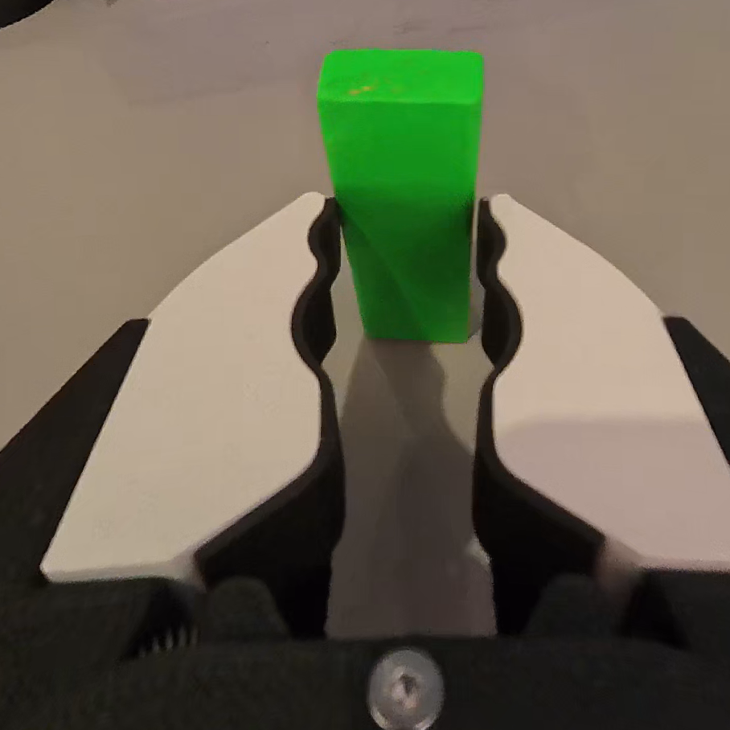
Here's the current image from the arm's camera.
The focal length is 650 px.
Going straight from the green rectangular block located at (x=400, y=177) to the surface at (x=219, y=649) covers 8.8 cm.
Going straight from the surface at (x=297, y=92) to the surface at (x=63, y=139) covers 9.4 cm.
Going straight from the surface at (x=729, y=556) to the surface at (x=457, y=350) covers 12.0 cm.
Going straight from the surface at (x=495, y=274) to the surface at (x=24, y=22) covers 30.3 cm.
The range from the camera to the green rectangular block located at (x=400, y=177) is 12.1 cm.
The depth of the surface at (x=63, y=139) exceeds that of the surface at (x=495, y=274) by 15.1 cm.
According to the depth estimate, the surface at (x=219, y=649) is 6.1 cm from the camera.
